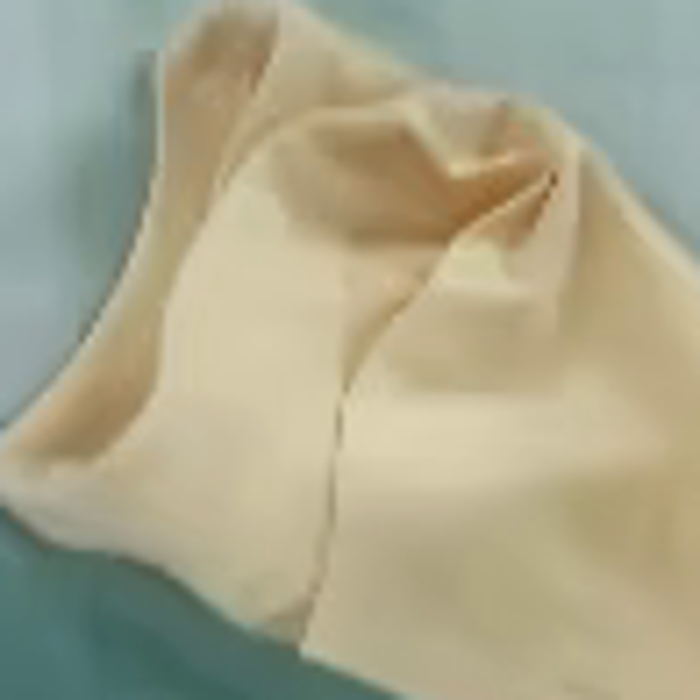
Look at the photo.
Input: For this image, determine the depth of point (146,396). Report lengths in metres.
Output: 0.412 m, roughly.
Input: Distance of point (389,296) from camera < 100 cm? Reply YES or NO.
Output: YES
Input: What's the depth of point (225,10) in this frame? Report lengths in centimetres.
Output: Somewhere near 45.8 cm.
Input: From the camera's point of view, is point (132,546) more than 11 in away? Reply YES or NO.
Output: YES
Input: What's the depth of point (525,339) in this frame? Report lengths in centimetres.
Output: It's 45.4 cm away.
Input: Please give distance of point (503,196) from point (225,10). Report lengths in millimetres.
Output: Straight line: 89 mm.
